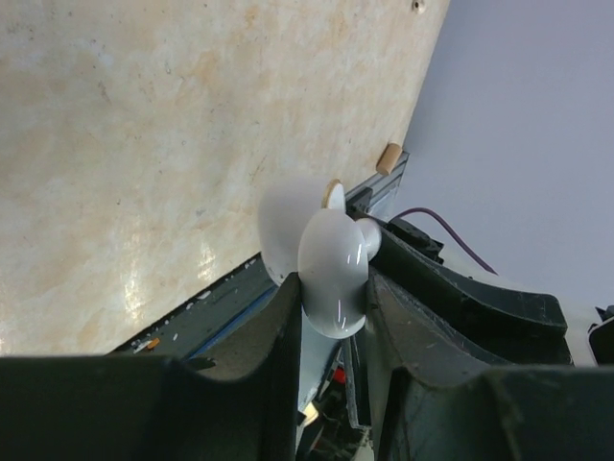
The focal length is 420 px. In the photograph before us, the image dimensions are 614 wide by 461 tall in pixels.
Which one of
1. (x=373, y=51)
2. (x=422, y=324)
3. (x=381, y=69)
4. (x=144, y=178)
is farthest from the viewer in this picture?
(x=381, y=69)

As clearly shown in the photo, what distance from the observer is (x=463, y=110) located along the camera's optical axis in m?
0.74

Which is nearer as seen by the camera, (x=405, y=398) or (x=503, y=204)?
(x=405, y=398)

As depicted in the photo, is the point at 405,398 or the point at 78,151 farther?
the point at 78,151

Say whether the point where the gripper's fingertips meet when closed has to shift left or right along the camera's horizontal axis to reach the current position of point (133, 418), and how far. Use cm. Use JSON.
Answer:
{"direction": "left", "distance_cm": 2.3}

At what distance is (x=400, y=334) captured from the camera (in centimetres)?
9.0

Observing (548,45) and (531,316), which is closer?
(531,316)

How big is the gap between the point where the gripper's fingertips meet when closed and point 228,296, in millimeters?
261

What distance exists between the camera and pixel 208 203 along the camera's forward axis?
0.30m

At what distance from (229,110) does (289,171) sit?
4.87 inches

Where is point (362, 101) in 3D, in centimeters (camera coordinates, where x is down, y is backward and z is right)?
(-15.3, -48.9, 6.6)

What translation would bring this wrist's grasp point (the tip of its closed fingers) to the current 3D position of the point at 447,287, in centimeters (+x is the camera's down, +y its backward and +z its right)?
(0.7, -3.5, 5.3)

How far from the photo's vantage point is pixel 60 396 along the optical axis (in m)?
0.03

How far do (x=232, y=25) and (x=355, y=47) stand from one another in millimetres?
198

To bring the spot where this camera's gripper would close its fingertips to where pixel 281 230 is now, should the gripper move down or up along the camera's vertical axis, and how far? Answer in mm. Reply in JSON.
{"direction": "up", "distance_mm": 19}

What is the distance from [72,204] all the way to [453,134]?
0.70 m

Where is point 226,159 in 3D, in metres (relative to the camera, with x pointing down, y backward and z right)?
(-0.050, -0.301, -0.057)

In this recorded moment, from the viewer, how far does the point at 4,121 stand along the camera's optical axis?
0.541 ft

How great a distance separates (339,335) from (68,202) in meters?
0.15

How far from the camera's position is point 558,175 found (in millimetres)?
693

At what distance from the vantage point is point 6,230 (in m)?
0.18

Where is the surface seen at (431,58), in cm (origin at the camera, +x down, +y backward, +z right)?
(-31.2, -73.2, 22.5)

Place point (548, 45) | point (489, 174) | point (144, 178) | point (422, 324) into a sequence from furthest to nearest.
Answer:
point (489, 174) > point (548, 45) > point (144, 178) > point (422, 324)

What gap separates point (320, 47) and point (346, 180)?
9.19 inches

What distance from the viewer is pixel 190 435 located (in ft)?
0.13

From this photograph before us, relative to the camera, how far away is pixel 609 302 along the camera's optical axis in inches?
28.40

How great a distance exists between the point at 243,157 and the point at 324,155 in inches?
6.18
